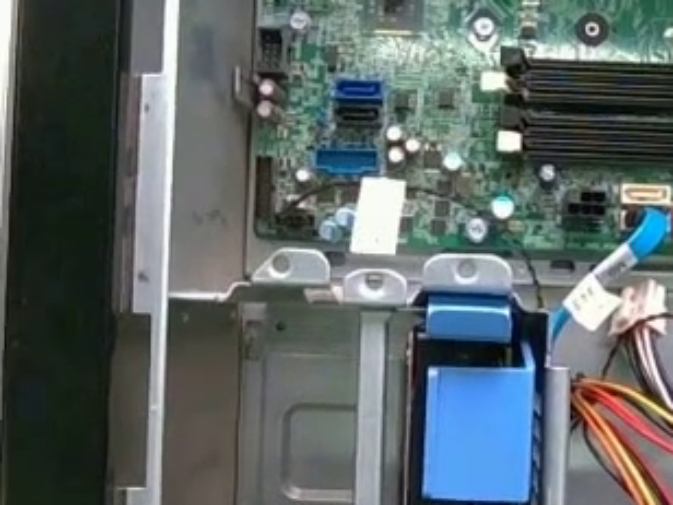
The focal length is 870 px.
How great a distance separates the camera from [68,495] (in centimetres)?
15.9

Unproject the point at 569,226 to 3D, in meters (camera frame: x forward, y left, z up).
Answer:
(0.299, -0.082, 0.009)

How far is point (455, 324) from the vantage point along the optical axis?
161mm

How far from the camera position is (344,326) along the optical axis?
0.321m

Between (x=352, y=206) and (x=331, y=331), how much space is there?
4.9cm

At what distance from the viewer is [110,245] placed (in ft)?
0.527

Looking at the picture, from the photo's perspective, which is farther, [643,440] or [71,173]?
[643,440]

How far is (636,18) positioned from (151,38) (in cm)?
19.8

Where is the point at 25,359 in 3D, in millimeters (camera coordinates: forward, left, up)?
(161, 54, -19)

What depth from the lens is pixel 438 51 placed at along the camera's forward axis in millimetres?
308

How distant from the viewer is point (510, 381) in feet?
0.536

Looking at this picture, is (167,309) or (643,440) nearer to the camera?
(167,309)

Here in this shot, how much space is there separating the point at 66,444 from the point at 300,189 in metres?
0.166

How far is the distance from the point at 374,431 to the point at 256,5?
0.195 m

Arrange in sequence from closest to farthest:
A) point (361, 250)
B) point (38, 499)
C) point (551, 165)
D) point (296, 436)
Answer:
1. point (38, 499)
2. point (361, 250)
3. point (551, 165)
4. point (296, 436)

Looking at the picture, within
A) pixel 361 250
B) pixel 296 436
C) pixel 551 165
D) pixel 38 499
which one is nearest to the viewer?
pixel 38 499

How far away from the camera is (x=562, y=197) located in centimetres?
29.6

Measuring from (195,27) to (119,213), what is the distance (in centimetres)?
11.2

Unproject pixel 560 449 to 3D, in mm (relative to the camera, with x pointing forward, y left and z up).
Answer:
(173, -46, -41)

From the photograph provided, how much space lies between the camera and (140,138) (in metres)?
0.166

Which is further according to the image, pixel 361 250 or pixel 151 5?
pixel 361 250

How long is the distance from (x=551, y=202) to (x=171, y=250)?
0.171 meters

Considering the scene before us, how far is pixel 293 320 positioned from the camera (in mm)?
325
